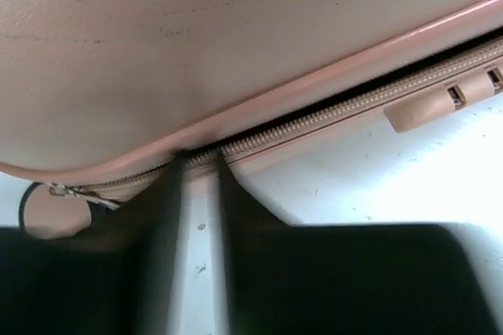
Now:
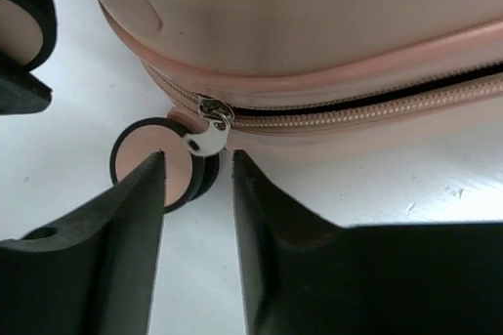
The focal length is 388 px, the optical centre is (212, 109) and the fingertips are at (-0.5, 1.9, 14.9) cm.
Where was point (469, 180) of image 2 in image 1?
[346, 188]
